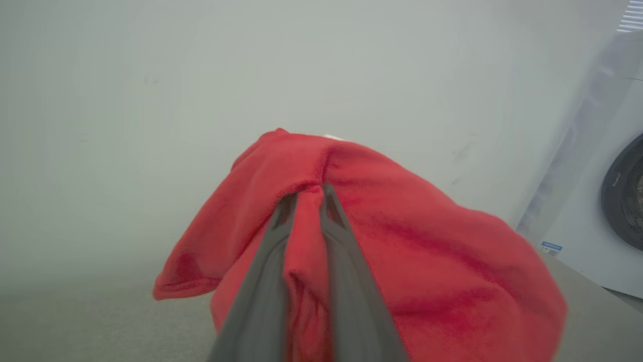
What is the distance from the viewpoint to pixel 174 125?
0.399 metres

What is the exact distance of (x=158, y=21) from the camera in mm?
340

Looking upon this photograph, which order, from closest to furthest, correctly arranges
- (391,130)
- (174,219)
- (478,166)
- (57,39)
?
(57,39)
(174,219)
(391,130)
(478,166)

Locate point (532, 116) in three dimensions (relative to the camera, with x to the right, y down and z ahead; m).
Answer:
(0.647, -0.173, 0.715)

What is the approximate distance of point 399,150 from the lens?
58.2cm

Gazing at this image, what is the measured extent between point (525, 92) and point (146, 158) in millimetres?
931

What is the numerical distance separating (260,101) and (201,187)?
0.194m

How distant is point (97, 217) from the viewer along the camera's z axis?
413mm

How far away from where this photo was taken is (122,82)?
353 mm

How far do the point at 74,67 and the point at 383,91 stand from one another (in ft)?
1.687

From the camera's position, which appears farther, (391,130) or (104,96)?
(391,130)

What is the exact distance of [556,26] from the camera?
0.582 m

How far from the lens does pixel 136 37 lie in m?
0.338

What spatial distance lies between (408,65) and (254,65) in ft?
1.025

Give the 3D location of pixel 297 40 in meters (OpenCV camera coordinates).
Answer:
(-0.039, -0.227, 0.414)

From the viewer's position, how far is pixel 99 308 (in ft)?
0.911

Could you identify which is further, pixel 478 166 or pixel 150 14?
pixel 478 166

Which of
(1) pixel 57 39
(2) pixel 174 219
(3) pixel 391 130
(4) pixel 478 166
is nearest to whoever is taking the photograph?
(1) pixel 57 39

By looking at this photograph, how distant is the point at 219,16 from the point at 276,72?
4.54 inches

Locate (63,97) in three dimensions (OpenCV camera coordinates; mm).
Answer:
(-373, -110, 334)

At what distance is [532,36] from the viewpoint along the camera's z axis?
1.935ft

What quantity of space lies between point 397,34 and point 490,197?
2.073ft

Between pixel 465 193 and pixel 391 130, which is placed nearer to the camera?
pixel 391 130
